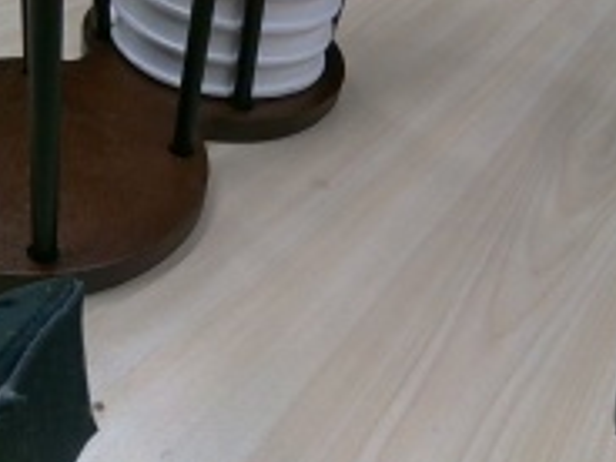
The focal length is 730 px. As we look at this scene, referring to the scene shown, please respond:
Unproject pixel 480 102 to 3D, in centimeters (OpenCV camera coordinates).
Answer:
(7.8, -5.9, 33.9)

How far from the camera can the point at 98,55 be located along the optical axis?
27.4 cm

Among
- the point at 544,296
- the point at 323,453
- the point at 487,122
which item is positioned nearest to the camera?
the point at 323,453

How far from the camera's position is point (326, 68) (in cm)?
30.5

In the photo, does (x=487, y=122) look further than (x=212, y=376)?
Yes

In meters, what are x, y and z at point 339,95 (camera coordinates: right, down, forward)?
(0.013, -0.058, 0.315)

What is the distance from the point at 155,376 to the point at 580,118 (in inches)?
9.88

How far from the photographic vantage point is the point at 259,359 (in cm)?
20.3

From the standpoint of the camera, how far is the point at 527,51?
389mm

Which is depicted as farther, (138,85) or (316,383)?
(138,85)

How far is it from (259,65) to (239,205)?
0.053m

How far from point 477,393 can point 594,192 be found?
13.3 cm

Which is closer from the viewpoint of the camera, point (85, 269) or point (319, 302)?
point (85, 269)

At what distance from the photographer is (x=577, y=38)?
1.374 feet

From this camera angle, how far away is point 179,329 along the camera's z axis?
20.4 cm

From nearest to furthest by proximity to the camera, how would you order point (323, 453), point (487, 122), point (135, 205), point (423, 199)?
point (323, 453)
point (135, 205)
point (423, 199)
point (487, 122)

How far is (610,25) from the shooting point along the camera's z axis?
0.444 meters

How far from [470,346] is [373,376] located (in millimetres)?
37

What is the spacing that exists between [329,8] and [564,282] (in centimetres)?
13.0

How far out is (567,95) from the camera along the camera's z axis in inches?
14.35

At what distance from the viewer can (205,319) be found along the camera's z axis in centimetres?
20.9

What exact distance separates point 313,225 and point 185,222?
0.157ft

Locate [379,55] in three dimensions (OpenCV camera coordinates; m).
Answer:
(0.034, -0.083, 0.349)
